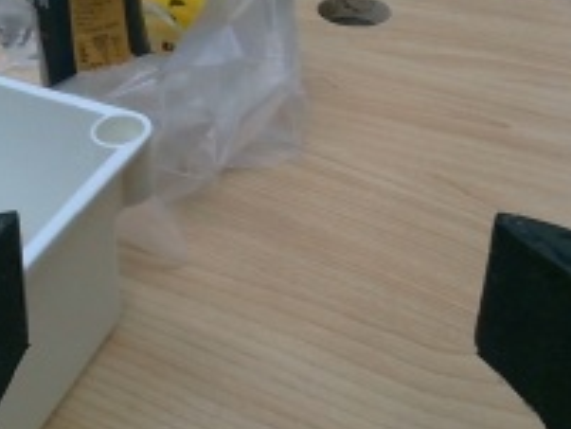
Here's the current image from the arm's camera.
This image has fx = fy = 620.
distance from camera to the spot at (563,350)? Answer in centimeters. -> Estimated at 8.6 cm.
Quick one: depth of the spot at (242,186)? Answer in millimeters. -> It's roughly 294 mm from the lens.
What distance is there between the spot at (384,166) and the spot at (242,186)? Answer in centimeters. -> Roughly 7.1 cm in a straight line.
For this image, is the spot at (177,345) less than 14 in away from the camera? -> yes
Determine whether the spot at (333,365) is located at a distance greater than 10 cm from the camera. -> yes
